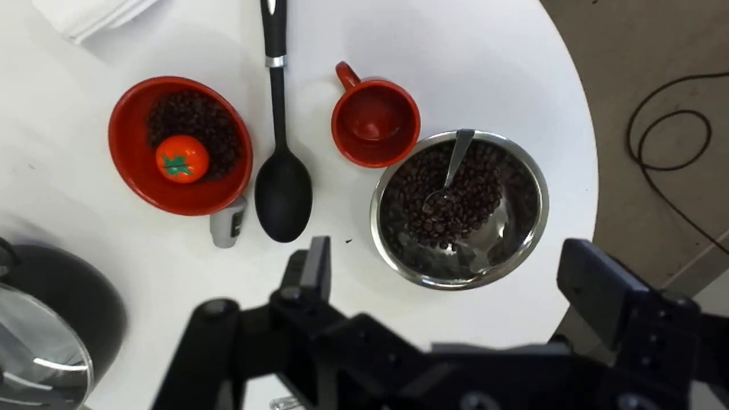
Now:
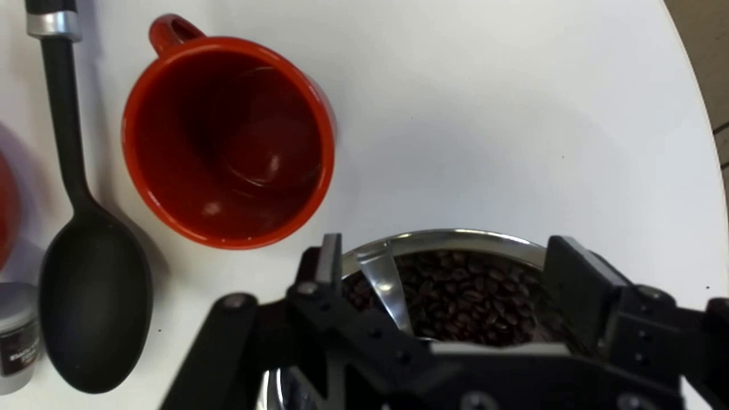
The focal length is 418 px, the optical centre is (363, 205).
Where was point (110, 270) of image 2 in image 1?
[290, 182]
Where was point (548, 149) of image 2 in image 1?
[511, 124]
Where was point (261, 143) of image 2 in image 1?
[368, 119]
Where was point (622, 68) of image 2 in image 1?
[548, 85]
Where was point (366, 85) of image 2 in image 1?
[423, 90]
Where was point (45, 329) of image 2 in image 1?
[257, 211]
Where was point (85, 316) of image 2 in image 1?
[277, 205]
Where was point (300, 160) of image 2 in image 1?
[388, 127]
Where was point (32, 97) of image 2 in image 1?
[250, 93]
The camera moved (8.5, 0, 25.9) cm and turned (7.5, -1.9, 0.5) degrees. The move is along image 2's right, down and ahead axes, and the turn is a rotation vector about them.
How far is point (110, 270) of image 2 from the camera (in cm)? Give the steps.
Match in image 1: (290, 182)
Lens distortion: small
Corrected for the turn = (290, 182) rotated by (-7.5, 1.9, -0.5) degrees = (304, 237)
Shift in x = 304 - 110 = 194 px
Pixels from centre = 304 - 363 = -59 px
Depth = (focal length · move right - pixels from centre · move ahead) / shift = (418 · 8.5 - (-59) · 25.9) / 194 = (3553 - (-1528.1)) / 194 = 5081.1 / 194 = 26.2 cm
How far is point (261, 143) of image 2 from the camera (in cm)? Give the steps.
Match in image 1: (368, 119)
Lens distortion: small
Corrected for the turn = (368, 119) rotated by (-7.5, 1.9, -0.5) degrees = (381, 175)
Shift in x = 381 - 261 = 120 px
Pixels from centre = 381 - 363 = 18 px
Depth = (focal length · move right - pixels from centre · move ahead) / shift = (418 · 8.5 - 18 · 25.9) / 120 = (3553 - 466.2) / 120 = 3086.8 / 120 = 25.7 cm
